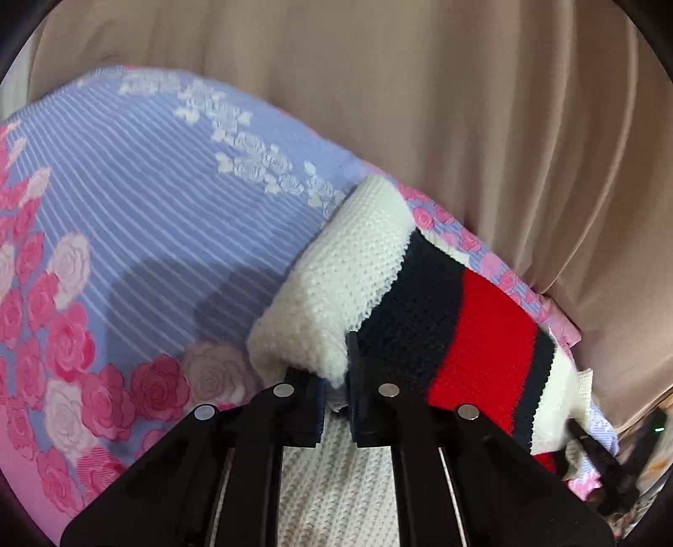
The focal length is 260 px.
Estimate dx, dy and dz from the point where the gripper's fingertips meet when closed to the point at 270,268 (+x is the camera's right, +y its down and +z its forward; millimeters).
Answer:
(-36, -39, 10)

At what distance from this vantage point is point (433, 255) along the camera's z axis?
0.17 m

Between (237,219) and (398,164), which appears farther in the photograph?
(398,164)

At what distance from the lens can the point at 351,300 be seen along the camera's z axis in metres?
0.12

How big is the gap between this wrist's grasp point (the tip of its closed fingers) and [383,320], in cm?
2.8

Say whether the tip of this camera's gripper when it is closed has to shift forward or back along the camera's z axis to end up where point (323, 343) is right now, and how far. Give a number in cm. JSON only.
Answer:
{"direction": "back", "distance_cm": 3.6}

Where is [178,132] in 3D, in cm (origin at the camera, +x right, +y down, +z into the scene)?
(-11.7, -10.7, 14.6)

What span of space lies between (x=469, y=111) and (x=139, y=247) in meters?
0.32

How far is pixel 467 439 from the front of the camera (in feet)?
0.17

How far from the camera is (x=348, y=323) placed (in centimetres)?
11.6

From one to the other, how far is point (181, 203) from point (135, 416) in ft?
0.38

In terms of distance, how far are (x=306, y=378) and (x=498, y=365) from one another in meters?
0.14

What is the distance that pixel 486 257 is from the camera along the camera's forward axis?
31.1cm

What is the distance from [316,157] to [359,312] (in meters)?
0.16

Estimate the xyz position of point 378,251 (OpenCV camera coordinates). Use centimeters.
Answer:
(2.5, -1.4, 14.7)

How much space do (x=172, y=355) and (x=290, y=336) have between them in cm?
5.8

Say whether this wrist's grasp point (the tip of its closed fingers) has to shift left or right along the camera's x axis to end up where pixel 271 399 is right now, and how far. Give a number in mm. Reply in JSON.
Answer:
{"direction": "left", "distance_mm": 19}

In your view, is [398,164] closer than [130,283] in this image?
No

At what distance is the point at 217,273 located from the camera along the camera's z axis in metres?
0.12

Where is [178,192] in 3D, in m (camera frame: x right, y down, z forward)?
(-0.096, -0.050, 0.130)

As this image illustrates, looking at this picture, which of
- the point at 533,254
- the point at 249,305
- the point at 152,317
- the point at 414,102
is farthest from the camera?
the point at 533,254

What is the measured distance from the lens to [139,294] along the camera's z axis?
100 millimetres

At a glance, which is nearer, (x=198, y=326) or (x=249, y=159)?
(x=198, y=326)

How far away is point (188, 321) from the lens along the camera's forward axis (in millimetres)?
107

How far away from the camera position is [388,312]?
134 mm

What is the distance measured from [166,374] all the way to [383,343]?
105 mm

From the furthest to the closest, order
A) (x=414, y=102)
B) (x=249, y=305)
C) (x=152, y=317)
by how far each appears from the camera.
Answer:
(x=414, y=102) > (x=249, y=305) > (x=152, y=317)
